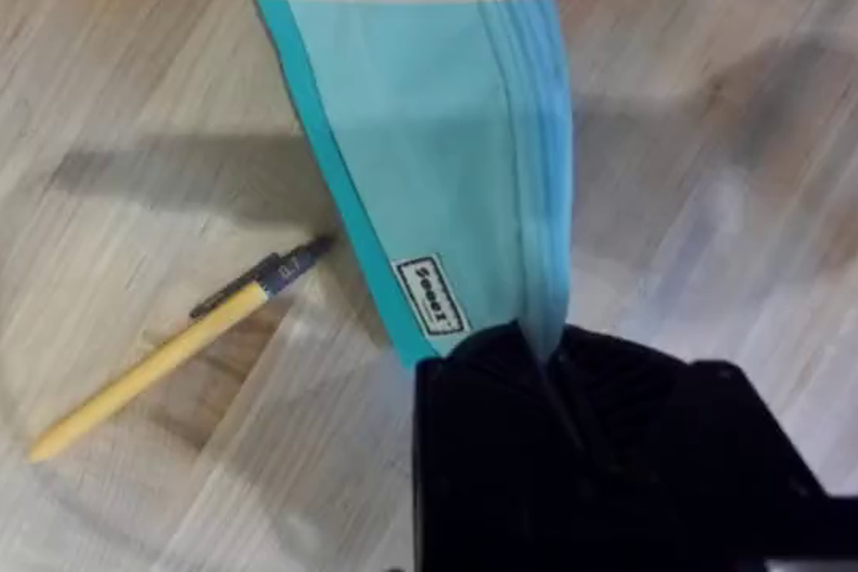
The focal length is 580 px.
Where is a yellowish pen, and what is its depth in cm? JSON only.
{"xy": [174, 357], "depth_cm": 23.6}
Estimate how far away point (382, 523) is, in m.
0.269
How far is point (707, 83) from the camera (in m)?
0.283
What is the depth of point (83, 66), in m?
0.227
